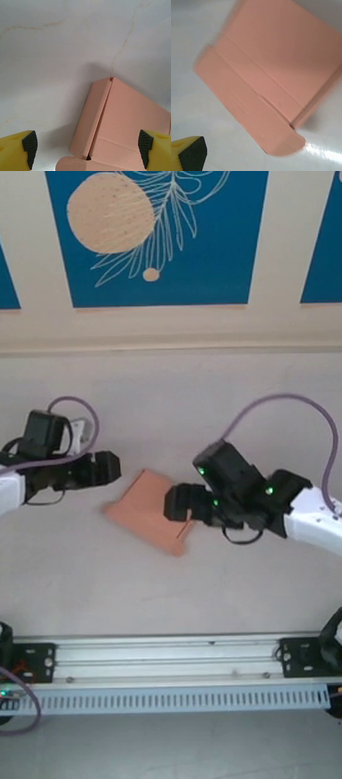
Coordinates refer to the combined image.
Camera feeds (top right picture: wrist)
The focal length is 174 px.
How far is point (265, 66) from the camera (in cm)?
19.5
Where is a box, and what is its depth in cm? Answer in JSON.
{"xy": [276, 62], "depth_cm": 18.9}
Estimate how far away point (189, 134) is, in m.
0.323
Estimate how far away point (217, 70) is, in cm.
21.9
